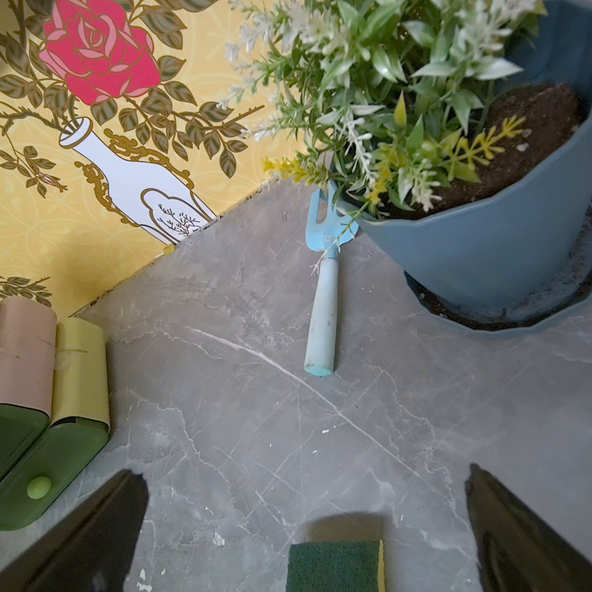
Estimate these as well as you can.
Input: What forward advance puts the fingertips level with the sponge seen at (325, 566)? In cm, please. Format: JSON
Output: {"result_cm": 5.8}
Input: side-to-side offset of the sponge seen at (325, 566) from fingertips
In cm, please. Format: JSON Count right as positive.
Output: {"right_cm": 1.9}
